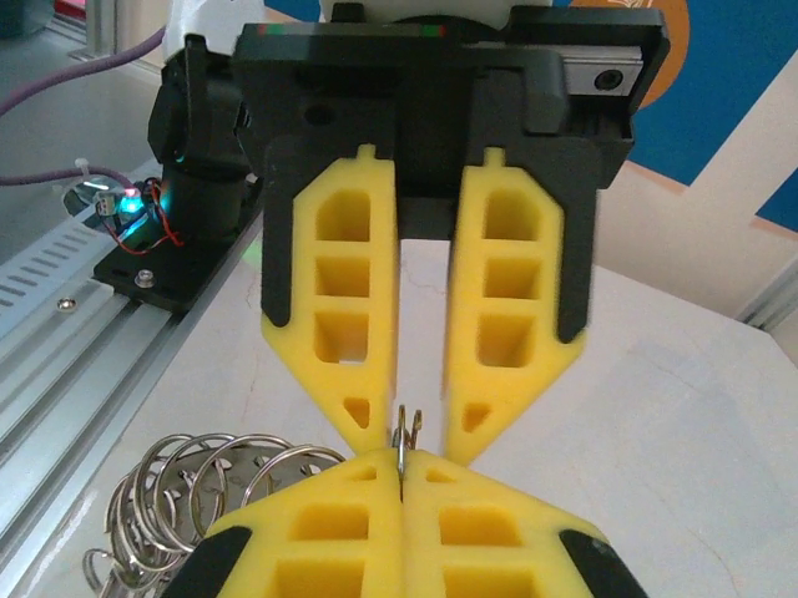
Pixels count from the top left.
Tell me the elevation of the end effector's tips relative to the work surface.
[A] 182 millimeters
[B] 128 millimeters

[A]

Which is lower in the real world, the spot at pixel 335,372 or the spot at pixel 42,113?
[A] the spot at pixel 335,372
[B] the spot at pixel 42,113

[B]

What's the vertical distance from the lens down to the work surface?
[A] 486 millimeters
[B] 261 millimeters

[B]

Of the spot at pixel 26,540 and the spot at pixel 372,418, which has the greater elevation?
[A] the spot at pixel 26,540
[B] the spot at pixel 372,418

[B]

